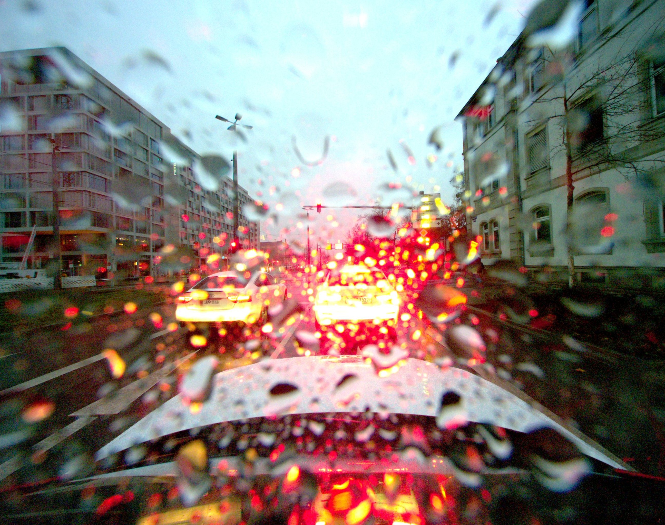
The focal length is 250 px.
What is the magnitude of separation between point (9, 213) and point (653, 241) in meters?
71.6

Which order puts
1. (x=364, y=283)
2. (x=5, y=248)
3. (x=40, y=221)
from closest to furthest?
(x=364, y=283)
(x=40, y=221)
(x=5, y=248)

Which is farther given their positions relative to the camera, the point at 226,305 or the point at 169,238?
the point at 169,238

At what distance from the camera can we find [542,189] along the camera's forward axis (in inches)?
461

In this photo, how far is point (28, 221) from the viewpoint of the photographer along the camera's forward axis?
39.9 m

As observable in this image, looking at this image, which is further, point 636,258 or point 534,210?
point 534,210

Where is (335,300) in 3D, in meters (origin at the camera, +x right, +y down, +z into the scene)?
(-0.03, 0.76, 4.94)

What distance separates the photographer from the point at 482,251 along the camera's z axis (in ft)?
55.0

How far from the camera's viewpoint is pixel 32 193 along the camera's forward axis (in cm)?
4016

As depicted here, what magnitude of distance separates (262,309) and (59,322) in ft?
17.7

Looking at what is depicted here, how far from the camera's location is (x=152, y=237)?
5359cm

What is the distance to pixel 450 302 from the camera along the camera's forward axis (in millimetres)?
9098

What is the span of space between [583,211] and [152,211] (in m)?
67.2

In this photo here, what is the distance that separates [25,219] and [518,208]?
6604 centimetres

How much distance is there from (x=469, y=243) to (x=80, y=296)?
2324cm

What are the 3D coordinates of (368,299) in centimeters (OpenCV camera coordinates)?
(61, 76, 492)

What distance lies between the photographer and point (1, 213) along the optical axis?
1578 inches

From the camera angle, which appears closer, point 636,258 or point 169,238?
point 636,258

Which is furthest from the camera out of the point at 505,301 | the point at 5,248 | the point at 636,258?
the point at 5,248

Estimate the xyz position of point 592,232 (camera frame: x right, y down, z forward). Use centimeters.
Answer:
(1020, -111, 993)

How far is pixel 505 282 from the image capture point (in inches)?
561

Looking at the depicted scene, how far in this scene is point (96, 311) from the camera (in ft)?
26.3

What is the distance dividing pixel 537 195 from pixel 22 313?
22016 millimetres
